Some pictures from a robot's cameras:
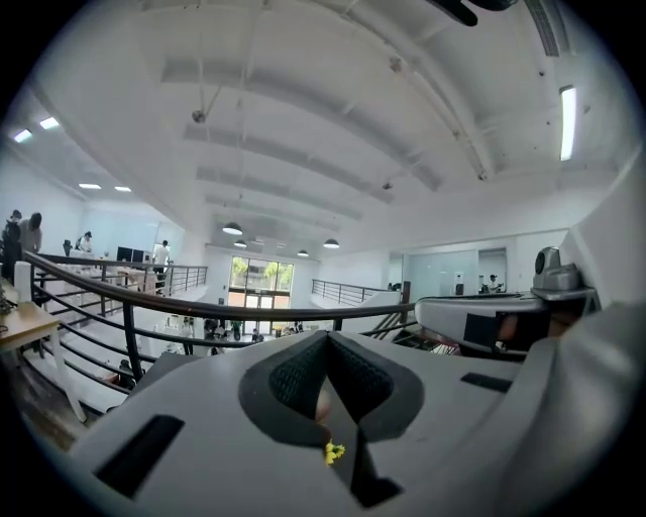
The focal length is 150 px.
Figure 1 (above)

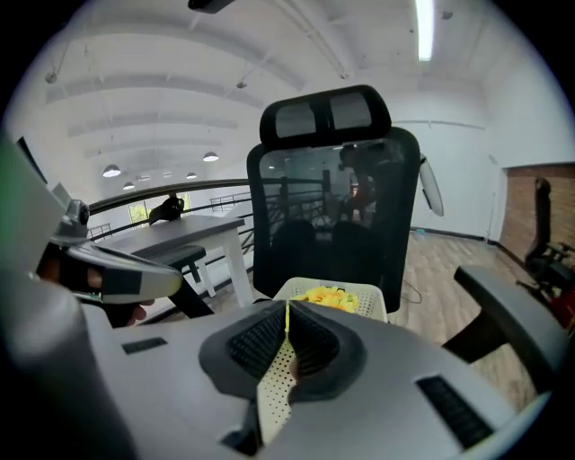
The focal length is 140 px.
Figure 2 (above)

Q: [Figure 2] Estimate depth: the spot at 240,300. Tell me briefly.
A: I'd estimate 0.49 m.
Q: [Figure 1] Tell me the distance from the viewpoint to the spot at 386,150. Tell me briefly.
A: It's about 2.29 m away.
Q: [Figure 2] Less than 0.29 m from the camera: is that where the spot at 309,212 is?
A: Nope.
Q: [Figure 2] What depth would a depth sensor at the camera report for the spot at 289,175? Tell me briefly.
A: 0.39 m or so.
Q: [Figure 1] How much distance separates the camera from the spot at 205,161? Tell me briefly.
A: The depth is 2.62 m.
